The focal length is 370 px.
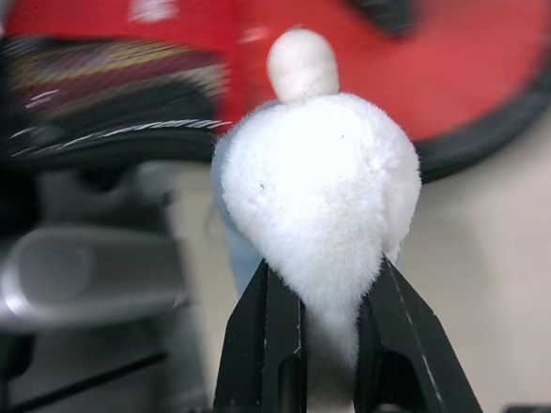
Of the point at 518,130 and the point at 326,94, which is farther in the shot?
the point at 518,130

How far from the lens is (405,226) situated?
0.262 feet

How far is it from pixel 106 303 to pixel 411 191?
0.377 meters

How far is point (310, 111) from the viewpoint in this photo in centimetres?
7.7

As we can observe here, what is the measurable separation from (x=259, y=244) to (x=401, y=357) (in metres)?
0.033

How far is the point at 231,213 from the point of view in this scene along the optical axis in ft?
0.265

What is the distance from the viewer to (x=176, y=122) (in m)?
0.168

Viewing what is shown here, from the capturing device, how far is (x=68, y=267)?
338mm

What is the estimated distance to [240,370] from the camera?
6.0 centimetres

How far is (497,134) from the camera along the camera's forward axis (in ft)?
0.527

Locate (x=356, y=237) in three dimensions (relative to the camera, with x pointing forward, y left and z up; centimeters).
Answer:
(7.0, -1.5, -0.6)

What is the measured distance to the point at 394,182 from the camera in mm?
76

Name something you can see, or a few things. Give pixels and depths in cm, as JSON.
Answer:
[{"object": "pale fluffy white wad", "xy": [317, 182], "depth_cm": 7.1}]

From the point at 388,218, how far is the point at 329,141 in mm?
19

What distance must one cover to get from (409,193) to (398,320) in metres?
0.028

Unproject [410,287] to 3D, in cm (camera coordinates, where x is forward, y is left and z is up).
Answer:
(7.1, -2.6, -1.6)

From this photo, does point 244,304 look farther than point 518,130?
No
